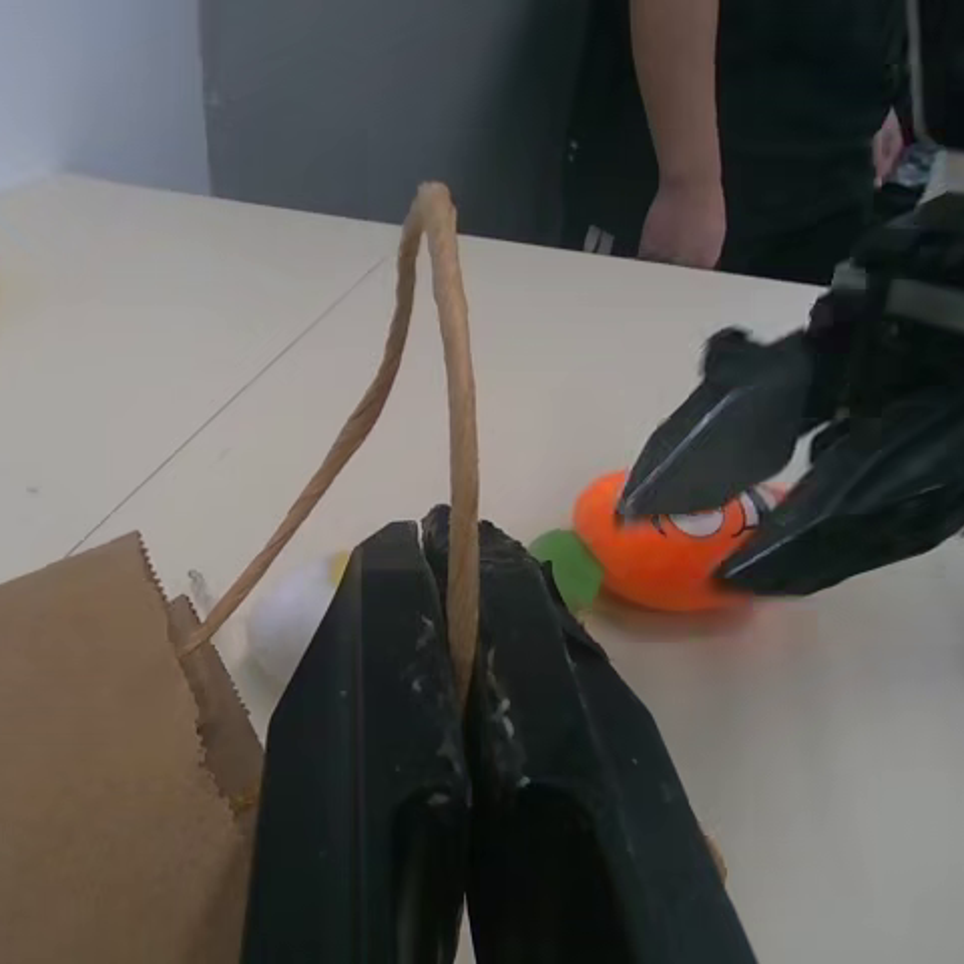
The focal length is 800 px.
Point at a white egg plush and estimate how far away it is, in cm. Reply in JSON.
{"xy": [284, 617], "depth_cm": 24.7}
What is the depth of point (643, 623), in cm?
29.4
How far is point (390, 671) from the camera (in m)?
0.063
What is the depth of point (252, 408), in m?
0.420
